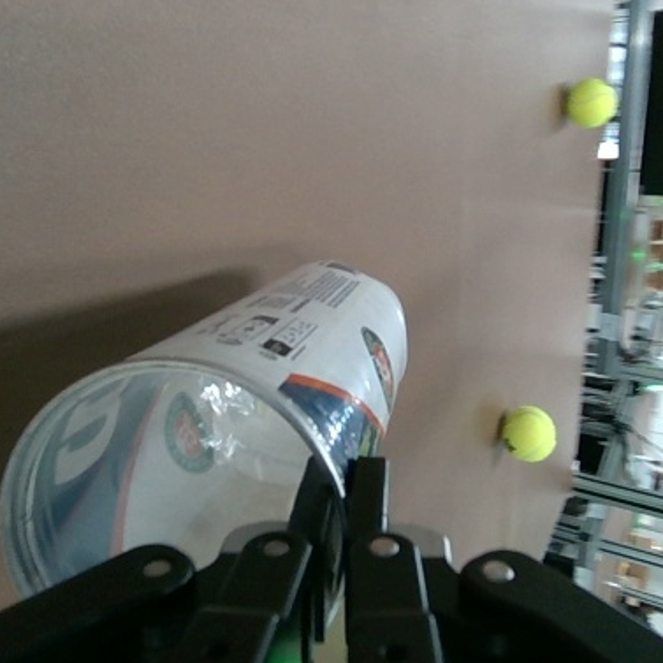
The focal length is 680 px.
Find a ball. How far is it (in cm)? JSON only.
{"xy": [526, 428], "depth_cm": 83.9}
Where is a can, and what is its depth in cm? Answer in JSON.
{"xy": [182, 445], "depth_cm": 21.1}
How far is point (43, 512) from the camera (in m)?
0.166
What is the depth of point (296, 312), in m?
0.210
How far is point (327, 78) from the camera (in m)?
0.386
